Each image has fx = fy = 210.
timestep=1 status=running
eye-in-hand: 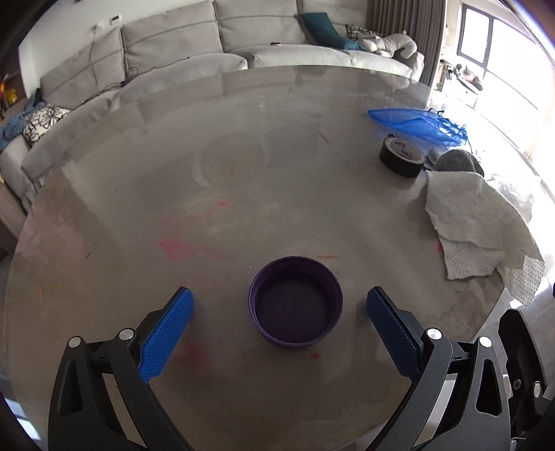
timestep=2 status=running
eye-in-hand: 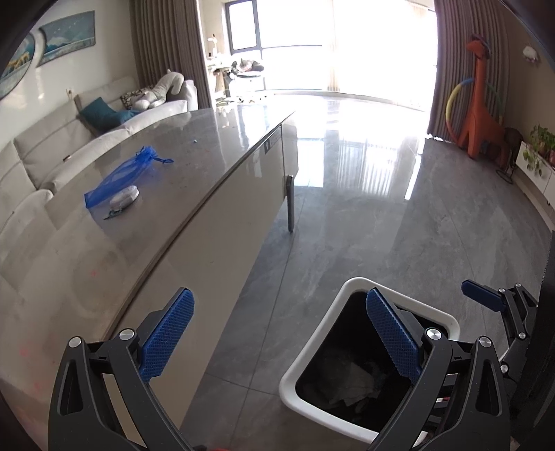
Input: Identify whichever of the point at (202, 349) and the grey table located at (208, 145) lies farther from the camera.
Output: grey table located at (208, 145)
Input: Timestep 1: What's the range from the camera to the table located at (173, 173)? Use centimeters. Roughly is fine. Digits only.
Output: 18
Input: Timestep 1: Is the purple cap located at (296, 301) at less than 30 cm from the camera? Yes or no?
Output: yes
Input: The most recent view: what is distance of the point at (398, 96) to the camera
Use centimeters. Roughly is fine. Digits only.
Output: 268
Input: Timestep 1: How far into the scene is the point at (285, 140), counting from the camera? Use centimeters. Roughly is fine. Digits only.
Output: 21
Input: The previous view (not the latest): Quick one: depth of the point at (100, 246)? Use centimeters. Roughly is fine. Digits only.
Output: 13
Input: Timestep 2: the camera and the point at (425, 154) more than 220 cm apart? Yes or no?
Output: no
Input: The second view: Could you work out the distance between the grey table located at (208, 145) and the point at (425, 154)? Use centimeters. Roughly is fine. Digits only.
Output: 161
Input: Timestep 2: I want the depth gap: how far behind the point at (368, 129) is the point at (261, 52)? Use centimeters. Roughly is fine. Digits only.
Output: 113
